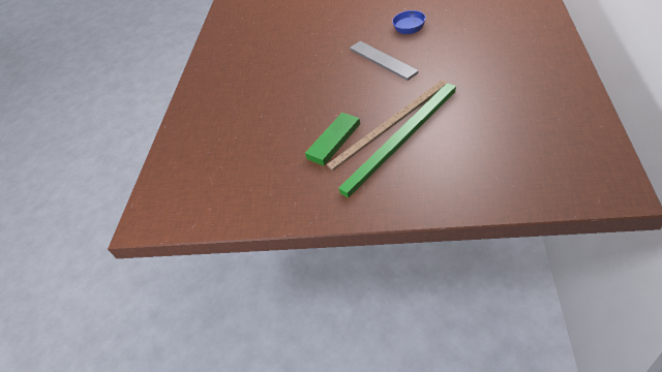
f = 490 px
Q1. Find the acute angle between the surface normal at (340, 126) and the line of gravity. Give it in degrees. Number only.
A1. 0

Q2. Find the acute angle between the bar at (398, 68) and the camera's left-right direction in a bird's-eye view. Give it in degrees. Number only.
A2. 51

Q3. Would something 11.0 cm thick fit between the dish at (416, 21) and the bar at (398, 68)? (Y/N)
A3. N

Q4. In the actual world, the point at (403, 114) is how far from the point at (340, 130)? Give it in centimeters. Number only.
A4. 10.4

